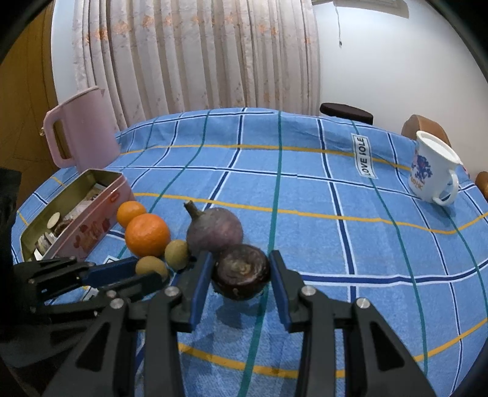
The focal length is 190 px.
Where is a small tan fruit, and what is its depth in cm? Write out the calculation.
Position in the image: (177, 254)
Edges: (176, 239), (176, 271)
Apparent size = 271 − 239 = 32 px
Actual size ≈ 2.8 cm
Depth = focal length × actual size ÷ apparent size = 190 × 2.8 ÷ 32 = 16.6 cm
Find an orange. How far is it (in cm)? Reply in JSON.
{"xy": [148, 236], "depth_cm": 15.6}
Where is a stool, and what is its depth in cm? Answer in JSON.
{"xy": [341, 111], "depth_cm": 147.7}
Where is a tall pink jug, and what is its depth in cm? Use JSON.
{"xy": [88, 122], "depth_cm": 30.1}
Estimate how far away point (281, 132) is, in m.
0.315
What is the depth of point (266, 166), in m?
0.283
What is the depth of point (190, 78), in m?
0.996
